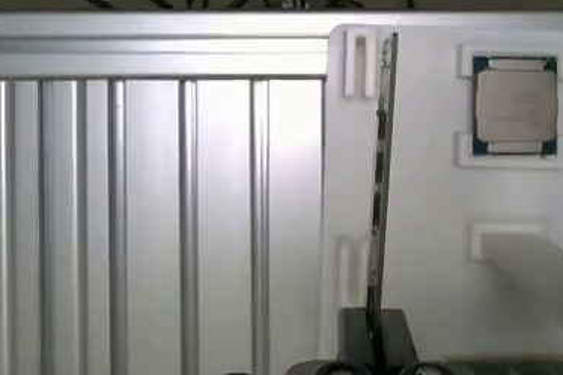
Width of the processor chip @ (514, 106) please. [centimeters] 4.4 cm
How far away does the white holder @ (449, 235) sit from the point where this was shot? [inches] 12.5 in
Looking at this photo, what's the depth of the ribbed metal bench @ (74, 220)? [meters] 0.324 m
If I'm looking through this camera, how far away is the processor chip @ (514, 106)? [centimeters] 30.7 cm
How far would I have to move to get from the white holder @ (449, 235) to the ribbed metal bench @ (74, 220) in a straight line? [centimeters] 20.4 cm
